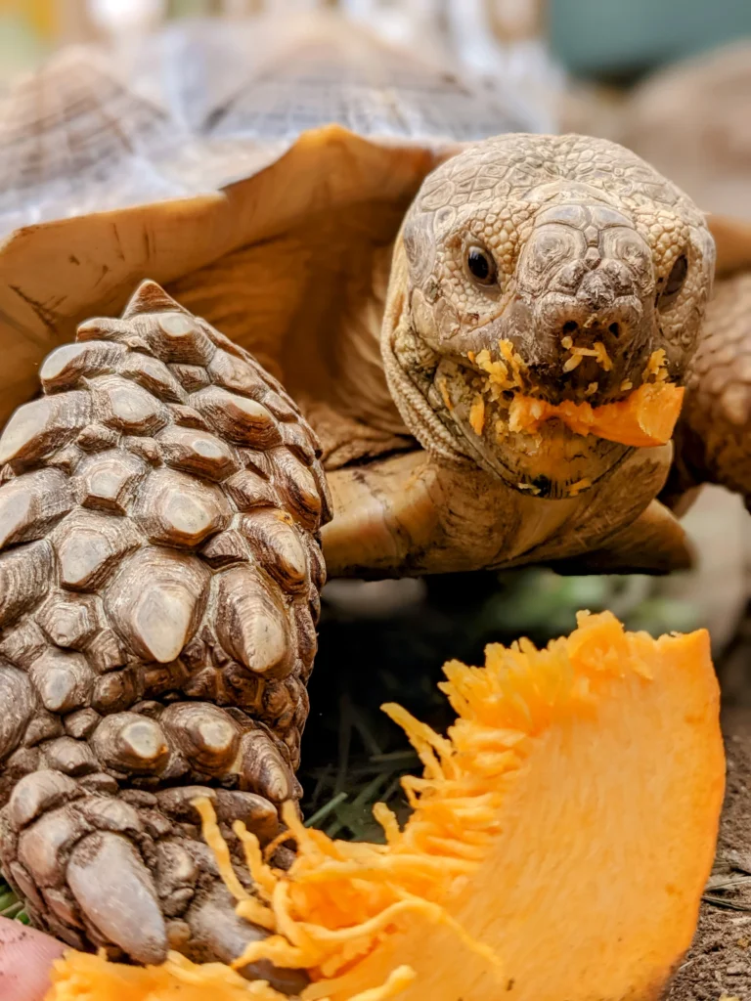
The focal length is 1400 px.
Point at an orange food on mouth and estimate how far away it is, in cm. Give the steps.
Position in the image: (609, 417)
Edge pixels: (508, 417), (679, 413)
Size in pixels = √((679 - 508)² + (417 - 413)²) = 171 px
Physical size ≈ 4.0 cm
Depth = focal length × physical size / size in pixels = 1400 × 4.0 / 171 = 32.7 cm
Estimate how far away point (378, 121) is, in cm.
47.5
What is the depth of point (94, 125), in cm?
47.3
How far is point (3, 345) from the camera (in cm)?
41.1
